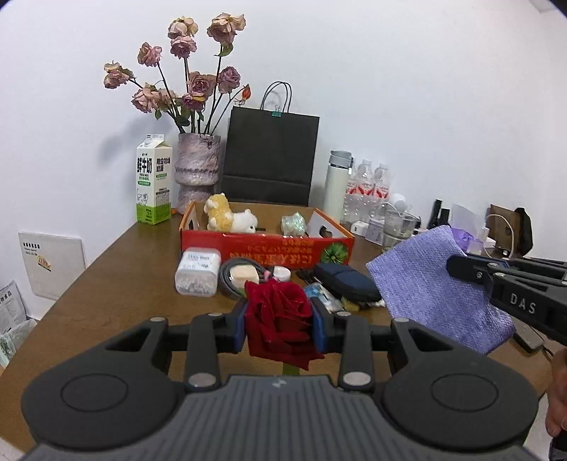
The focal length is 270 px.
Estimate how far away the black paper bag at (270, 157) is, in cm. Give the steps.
Actual size ≈ 24.5 cm
Edges: (225, 152), (313, 163)
Size in pixels = √((313 − 225)² + (163 − 152)²) = 89 px
Depth = focal length × actual size ÷ size in pixels = 270 × 24.5 ÷ 89 = 74.3 cm
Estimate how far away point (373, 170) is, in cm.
85.7
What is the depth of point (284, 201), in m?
0.75
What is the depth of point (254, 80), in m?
0.72
